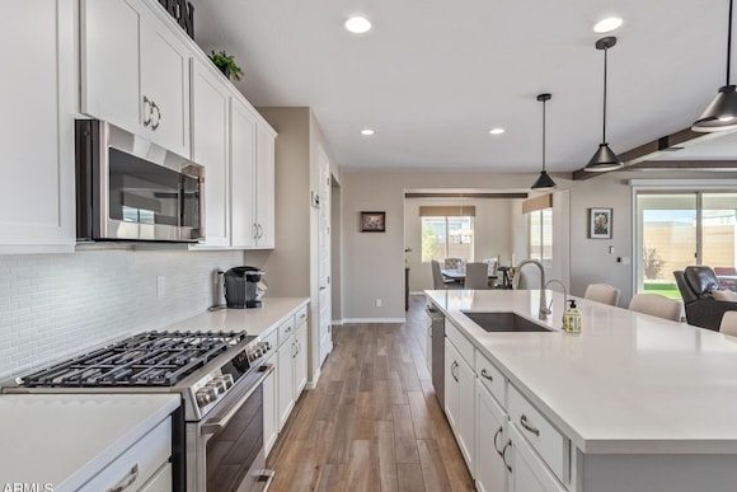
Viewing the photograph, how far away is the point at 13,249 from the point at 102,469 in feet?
1.91

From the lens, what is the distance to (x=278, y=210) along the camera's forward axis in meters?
3.37

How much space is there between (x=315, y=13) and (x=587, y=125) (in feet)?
10.7

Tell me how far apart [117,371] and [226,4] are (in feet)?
6.04

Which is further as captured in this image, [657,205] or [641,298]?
[657,205]

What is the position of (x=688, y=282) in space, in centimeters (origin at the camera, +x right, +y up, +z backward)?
(415, -48, -488)

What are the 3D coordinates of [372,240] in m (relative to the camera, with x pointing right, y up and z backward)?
(0.07, 0.09, -6.33)

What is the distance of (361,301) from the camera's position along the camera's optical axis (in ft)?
20.9

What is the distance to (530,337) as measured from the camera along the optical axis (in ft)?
6.06

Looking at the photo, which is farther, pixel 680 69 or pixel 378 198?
pixel 378 198

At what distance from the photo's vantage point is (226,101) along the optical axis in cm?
231

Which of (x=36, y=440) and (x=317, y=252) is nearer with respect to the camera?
(x=36, y=440)

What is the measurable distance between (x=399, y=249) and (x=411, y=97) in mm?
3419

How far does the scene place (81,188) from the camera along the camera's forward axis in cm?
114

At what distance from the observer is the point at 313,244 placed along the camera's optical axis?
138 inches

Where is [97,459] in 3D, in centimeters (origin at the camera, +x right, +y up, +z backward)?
(-59, -46, -83)

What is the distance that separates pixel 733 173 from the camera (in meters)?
6.25

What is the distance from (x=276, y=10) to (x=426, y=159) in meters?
3.83

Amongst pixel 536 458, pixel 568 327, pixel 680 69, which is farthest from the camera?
pixel 680 69

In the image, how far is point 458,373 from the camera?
91.8 inches

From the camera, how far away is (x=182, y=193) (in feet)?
5.51

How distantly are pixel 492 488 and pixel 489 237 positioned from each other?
899 cm

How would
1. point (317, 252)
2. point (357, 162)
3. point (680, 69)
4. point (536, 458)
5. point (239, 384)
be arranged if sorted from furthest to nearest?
1. point (357, 162)
2. point (317, 252)
3. point (680, 69)
4. point (239, 384)
5. point (536, 458)
